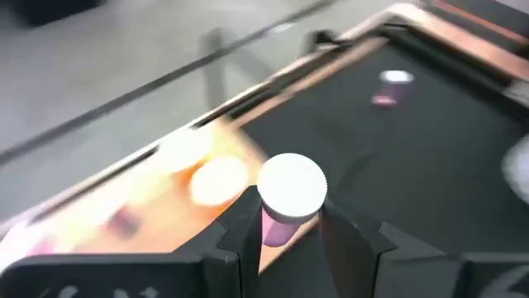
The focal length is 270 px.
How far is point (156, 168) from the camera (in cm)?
33.1
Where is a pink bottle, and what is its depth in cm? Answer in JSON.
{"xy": [288, 199], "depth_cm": 9.1}
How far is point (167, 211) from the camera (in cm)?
30.1
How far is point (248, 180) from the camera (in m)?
0.33
